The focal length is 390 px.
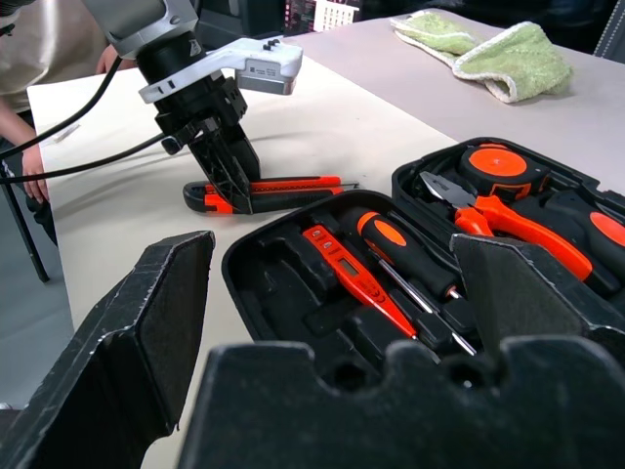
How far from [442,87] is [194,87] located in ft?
1.228

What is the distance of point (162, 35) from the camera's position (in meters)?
0.246

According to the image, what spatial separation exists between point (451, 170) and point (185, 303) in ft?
0.967

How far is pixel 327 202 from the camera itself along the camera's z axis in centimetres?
29.3

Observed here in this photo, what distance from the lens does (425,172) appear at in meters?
0.315

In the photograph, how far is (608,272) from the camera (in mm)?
244

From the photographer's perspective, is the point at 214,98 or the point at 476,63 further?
the point at 476,63

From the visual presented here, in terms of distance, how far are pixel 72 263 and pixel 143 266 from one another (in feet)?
0.870

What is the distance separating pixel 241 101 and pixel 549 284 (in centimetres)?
27.7

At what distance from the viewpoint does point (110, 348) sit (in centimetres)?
5.7

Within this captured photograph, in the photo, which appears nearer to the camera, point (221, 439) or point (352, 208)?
point (221, 439)

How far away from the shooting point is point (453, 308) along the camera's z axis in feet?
0.744

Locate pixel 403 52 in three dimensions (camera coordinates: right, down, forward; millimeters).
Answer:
(153, -291, 633)

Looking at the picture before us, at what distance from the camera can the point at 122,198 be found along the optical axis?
346 millimetres

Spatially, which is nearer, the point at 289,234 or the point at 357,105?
the point at 289,234

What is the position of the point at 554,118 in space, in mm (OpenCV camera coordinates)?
(283, -130, 450)

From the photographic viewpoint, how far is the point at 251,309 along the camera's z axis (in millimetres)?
226

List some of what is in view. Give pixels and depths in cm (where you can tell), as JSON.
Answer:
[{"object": "black-and-orange screwdriver", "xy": [406, 254], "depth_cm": 25.6}, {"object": "person", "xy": [34, 166]}, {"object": "slim orange tester screwdriver", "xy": [357, 279], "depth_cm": 24.4}]
